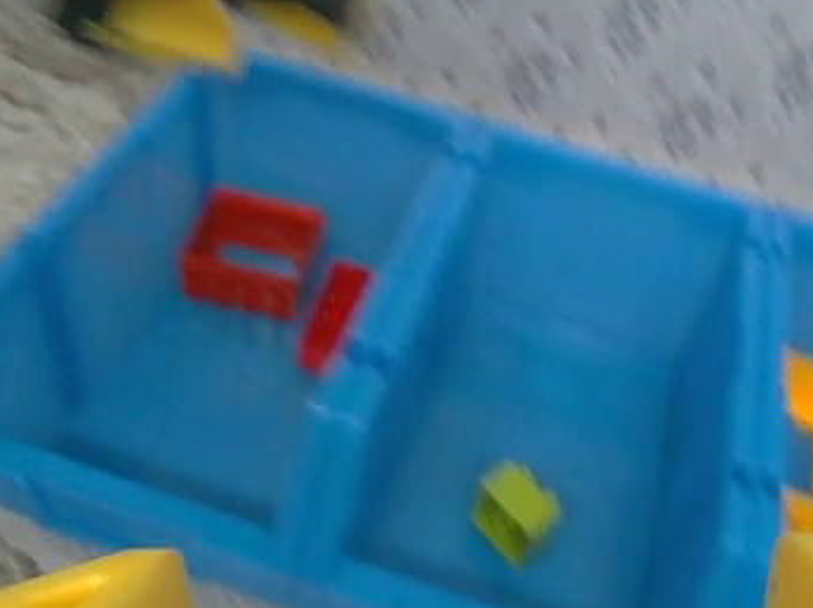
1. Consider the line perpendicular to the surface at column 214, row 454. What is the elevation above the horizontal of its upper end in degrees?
90
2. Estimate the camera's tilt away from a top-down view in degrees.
43
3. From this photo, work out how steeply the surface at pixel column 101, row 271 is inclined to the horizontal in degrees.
88
